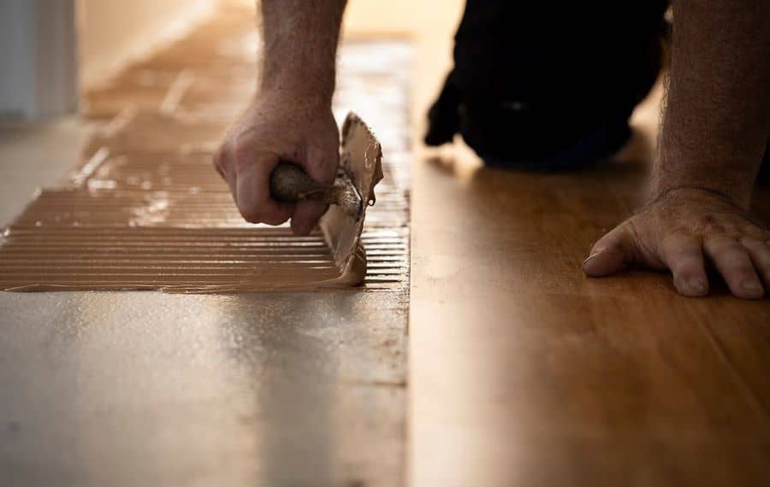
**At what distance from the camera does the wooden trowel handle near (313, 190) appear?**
121.4 cm

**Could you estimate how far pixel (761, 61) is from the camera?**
119.5 cm

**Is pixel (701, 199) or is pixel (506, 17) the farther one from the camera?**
pixel (506, 17)

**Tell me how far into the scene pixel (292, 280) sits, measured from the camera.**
116.4 cm

